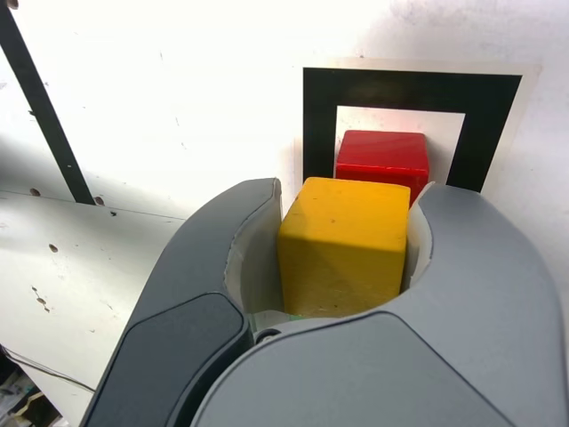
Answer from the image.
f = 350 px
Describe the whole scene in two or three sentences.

A grey gripper holds a yellow-orange cube above a worn white surface. Just behind it, a red cube sits inside a thick black square outline. A black strip runs along the upper left, and the white surface has scattered brown marks and holes.

Please report the distance between the lens and pixel (x=387, y=140). In m, please. Tell me briefly.

That's 0.171 meters.

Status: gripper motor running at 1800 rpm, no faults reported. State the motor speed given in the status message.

1800 rpm

Find the distance between the red cube at (x=381, y=154) and the camera. In m, please. Tell me briefly.

Looks like 0.161 meters.

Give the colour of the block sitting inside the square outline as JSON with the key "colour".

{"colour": "red"}

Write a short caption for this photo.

Gripper holding a cube near a marked square

